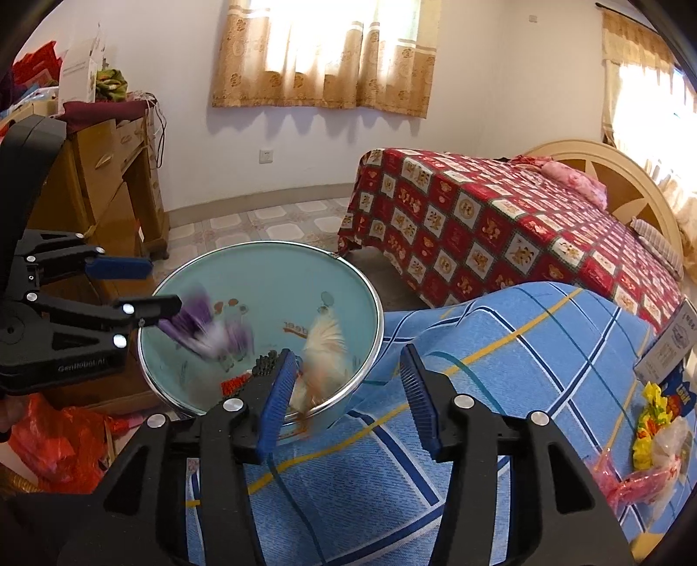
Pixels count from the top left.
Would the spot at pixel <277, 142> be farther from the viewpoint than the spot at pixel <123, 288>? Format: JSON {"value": true}
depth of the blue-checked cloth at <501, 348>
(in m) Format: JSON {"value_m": 0.196}
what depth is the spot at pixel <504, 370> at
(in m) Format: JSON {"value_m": 0.179}
